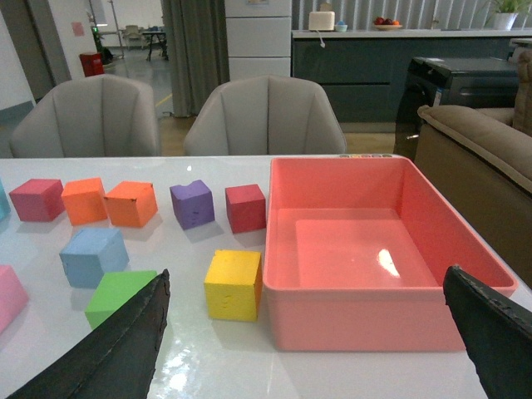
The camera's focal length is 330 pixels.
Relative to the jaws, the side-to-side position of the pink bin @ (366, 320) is 9 cm right.
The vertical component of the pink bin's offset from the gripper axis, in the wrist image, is 20 cm down.
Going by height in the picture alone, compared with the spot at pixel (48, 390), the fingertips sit higher.
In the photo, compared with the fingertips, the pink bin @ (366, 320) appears lower.
